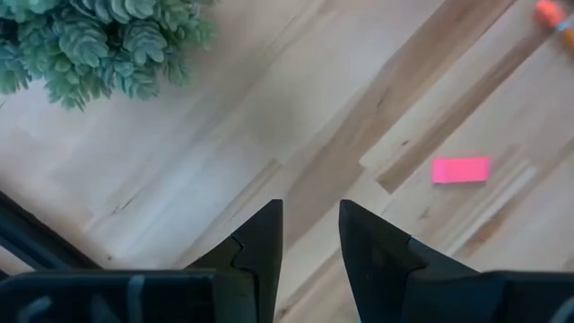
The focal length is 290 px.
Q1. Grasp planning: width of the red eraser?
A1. 2.2 centimeters

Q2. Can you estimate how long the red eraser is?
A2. 5.3 centimeters

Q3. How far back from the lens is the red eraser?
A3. 26.3 centimeters

